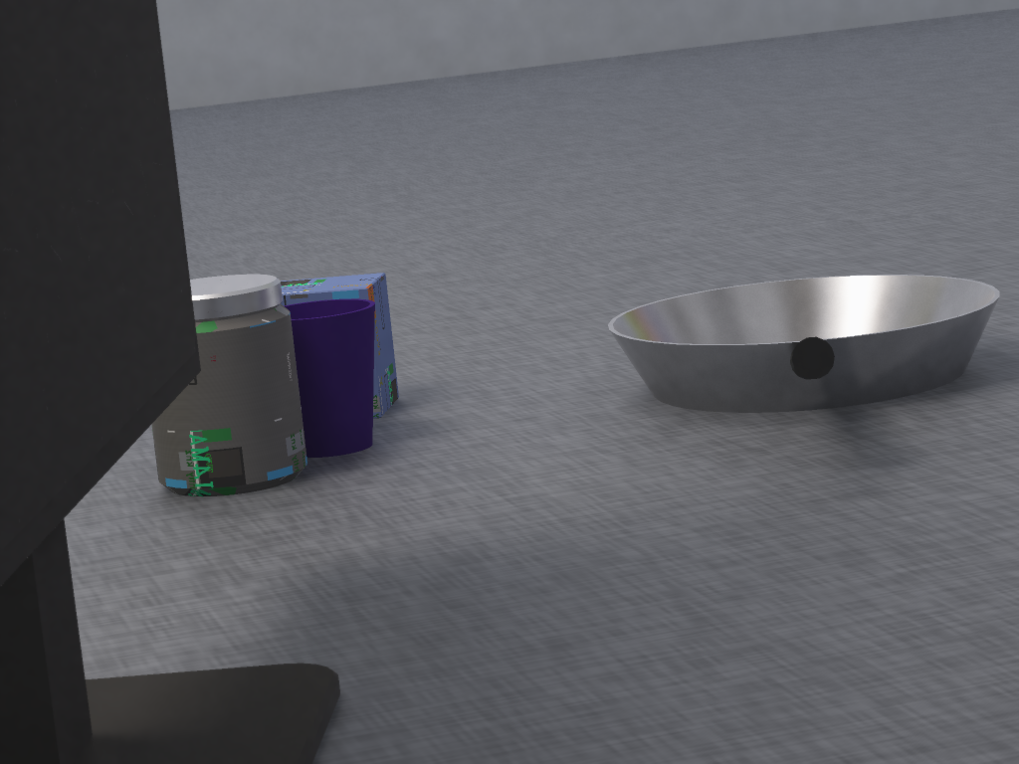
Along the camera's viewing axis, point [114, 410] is 1.14 meters out.
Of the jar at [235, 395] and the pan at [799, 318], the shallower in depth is the jar.
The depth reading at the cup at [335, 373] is 1.63 meters.
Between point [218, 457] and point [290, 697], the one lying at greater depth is point [218, 457].
